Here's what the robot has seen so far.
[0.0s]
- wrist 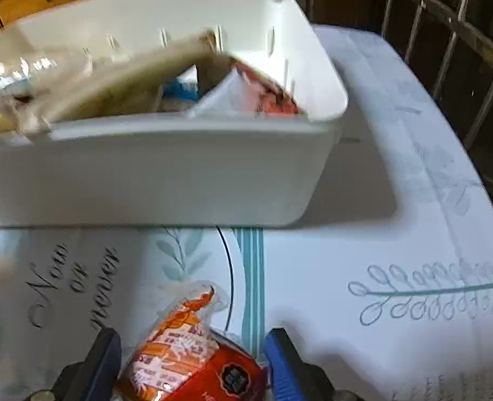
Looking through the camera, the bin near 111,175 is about 15.8 centimeters away.
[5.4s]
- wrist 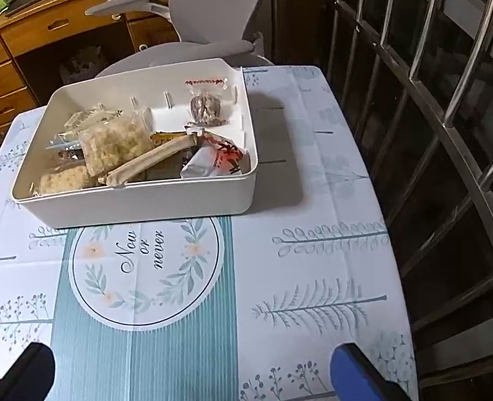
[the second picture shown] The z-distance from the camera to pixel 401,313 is 35.4 centimeters.
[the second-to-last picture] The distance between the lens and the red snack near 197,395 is 8.7 centimeters.
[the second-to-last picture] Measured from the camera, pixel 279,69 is 31.9 centimeters away.
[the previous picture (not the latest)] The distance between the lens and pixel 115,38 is 32.2 centimeters.
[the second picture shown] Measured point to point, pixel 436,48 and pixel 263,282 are 46.8 centimeters apart.
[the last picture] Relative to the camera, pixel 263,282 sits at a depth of 37.9 centimeters.
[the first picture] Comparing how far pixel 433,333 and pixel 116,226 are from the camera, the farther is pixel 116,226.
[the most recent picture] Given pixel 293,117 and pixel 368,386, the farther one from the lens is pixel 293,117.
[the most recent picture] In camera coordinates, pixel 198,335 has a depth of 34.2 centimeters.
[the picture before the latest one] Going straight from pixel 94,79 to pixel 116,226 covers 10.1 centimeters.
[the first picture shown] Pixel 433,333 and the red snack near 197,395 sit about 15.4 centimeters from each other.
